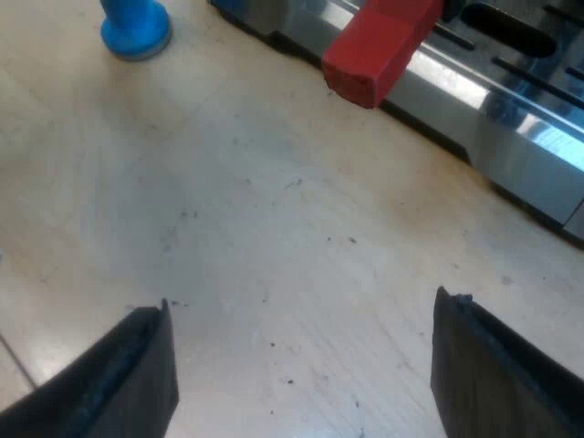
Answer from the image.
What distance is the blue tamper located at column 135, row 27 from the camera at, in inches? ~15.5 in
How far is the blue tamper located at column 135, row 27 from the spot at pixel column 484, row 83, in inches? ~9.6 in
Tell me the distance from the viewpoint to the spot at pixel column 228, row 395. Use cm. ~28.6 cm
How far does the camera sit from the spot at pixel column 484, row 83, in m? ~0.288 m
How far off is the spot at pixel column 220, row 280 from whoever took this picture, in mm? ~317 mm
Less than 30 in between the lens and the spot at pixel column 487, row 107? yep
